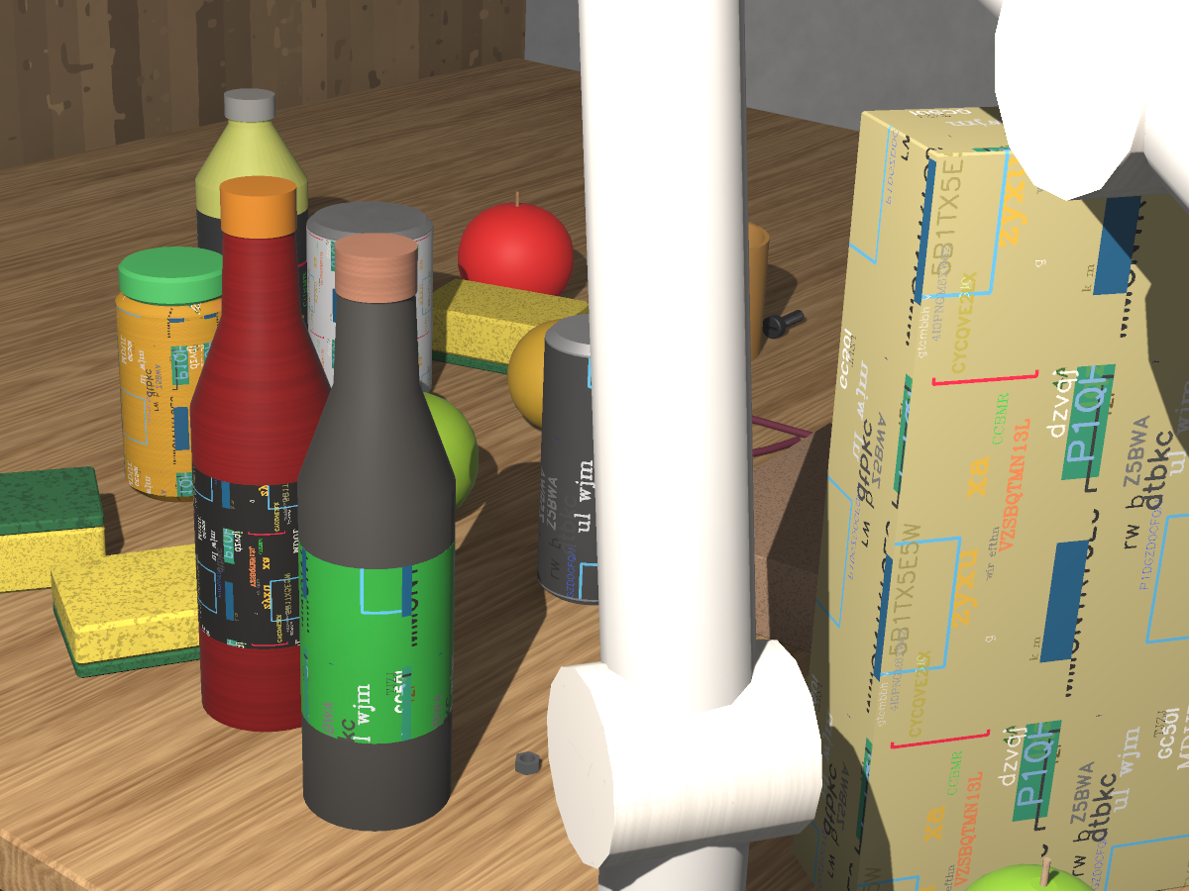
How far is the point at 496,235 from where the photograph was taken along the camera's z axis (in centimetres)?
132.2

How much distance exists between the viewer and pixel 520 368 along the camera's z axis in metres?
1.141

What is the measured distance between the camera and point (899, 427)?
662 mm

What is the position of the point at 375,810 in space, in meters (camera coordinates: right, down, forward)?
(-0.086, 0.143, 0.784)

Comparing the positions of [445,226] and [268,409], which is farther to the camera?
[445,226]

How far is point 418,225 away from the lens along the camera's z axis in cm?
116.5

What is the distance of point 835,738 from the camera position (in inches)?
28.91

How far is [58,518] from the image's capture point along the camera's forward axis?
953mm

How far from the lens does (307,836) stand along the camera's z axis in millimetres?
783

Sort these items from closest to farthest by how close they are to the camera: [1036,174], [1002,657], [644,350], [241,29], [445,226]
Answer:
[1036,174] → [644,350] → [1002,657] → [445,226] → [241,29]

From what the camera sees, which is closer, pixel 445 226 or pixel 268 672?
pixel 268 672

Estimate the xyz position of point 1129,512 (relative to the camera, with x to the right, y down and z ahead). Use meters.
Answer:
(0.186, 0.023, 0.696)

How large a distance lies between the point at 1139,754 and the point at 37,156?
118.9 cm

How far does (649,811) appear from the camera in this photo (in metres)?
0.602

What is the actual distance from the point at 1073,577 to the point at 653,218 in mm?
222

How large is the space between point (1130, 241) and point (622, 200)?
18.0 centimetres

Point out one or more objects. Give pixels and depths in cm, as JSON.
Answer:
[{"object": "nut", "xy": [527, 762], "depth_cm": 82.9}]

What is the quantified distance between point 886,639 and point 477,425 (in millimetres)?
524
